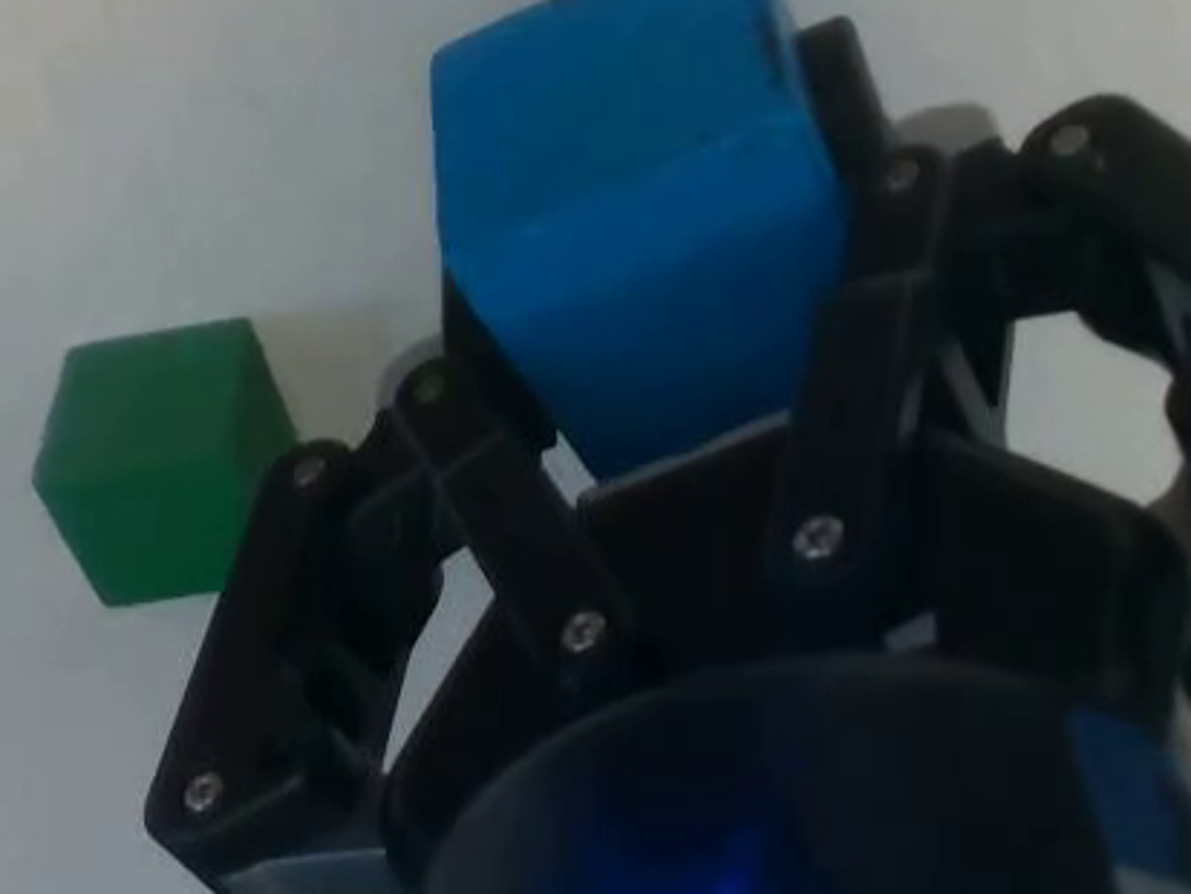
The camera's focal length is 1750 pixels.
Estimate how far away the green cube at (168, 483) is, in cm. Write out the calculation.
Actual size ~ 6.7 cm
Edge pixels: (143, 334), (188, 593)
Size in the image = sqrt((188 - 143)**2 + (593 - 334)**2) = 263 px
Depth = focal length * actual size / size in the image = 1750 * 6.7 / 263 = 44.6 cm
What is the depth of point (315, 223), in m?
0.430
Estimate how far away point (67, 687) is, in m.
0.556
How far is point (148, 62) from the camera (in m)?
0.400
